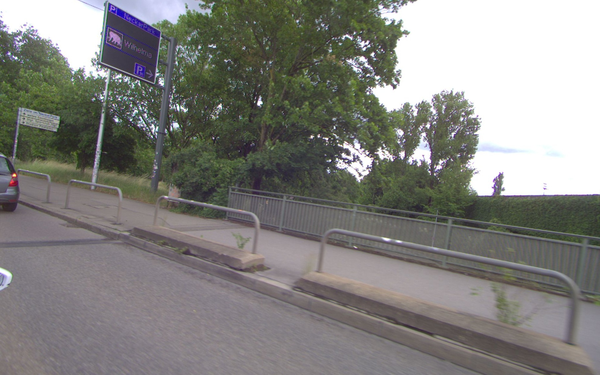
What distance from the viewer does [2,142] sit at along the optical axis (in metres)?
33.1

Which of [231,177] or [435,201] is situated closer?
[231,177]

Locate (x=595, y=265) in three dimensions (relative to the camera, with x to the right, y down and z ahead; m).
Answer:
(5.92, 1.35, 6.21)

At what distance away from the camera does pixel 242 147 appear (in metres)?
22.7

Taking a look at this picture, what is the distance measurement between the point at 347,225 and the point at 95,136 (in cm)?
1629

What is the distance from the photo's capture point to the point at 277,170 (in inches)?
459

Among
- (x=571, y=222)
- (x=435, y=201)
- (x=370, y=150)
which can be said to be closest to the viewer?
(x=370, y=150)

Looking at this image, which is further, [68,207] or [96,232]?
[68,207]

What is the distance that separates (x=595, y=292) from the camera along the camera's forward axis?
20.3ft

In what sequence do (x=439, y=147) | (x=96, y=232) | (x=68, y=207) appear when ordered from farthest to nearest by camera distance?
(x=439, y=147) > (x=68, y=207) > (x=96, y=232)

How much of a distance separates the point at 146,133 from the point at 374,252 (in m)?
15.6

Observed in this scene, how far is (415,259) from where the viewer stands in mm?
7941

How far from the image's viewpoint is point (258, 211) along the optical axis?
35.5 ft

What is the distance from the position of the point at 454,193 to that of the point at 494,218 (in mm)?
8828

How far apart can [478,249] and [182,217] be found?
9.13 m

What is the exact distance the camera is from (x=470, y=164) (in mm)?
44208

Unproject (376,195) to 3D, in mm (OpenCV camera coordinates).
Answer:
(14981, -136, 61577)

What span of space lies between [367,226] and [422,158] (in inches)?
1740

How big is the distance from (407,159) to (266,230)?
48.9 metres

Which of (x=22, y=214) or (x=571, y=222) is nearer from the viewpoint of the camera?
(x=22, y=214)

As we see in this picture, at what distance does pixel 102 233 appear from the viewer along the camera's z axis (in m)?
7.34

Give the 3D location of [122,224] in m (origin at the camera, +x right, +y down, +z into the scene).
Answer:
(-4.69, 0.72, 8.05)

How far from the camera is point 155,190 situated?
15105 millimetres
